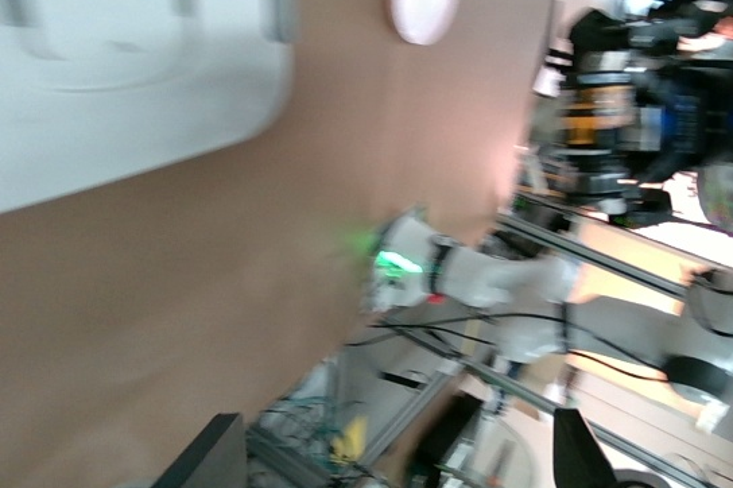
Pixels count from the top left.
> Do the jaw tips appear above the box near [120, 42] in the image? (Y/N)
N.
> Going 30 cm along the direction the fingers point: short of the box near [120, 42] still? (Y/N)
N
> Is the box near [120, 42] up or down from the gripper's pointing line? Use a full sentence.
For pointing at the box near [120, 42], the required vertical shift in the gripper frame is up.
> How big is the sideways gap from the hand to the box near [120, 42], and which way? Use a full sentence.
For the fingers to line up with the box near [120, 42], the hand should shift 8.4 in to the left.
